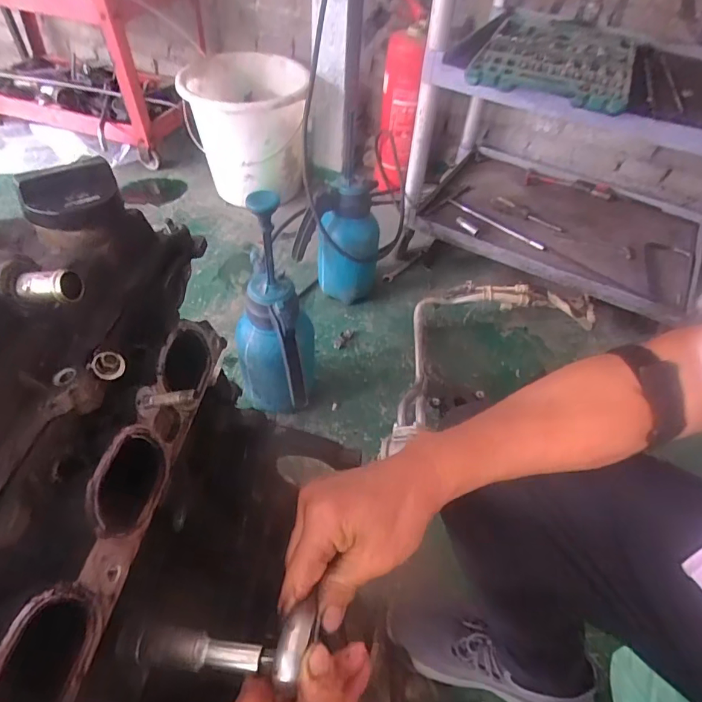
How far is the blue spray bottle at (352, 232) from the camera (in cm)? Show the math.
Endpoints: (356, 176), (347, 304)
Actual size ≈ 28.5 cm
Size in pixels = √((356 - 347)² + (304 - 176)²) = 128 px
Focal length ≈ 470 px
Distance = focal length · actual size / size in pixels = 470 · 28.5 / 128 = 104.6 cm
